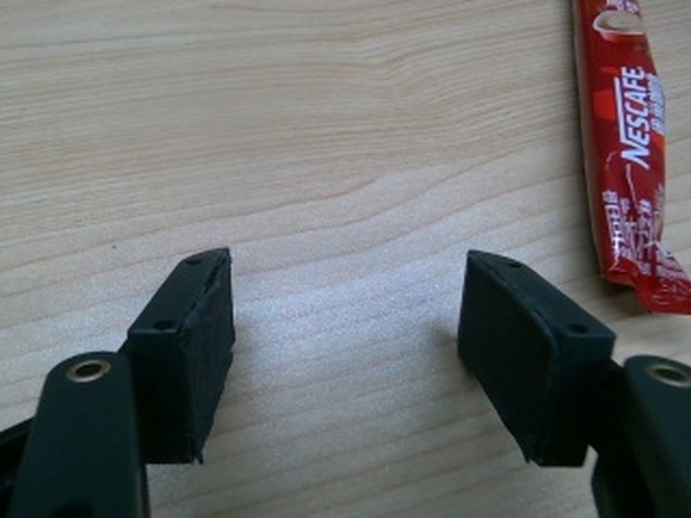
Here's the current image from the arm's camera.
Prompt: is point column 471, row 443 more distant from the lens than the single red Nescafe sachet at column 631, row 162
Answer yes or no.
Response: No

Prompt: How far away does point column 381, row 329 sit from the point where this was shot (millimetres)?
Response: Somewhere near 112 mm.

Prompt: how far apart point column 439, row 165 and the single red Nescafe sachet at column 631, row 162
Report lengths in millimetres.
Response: About 47 mm, straight-line.

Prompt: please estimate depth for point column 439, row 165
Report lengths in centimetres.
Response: About 13.9 cm from the camera.

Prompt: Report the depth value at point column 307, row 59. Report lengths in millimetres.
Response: About 159 mm from the camera.

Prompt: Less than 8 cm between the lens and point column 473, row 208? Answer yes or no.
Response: No

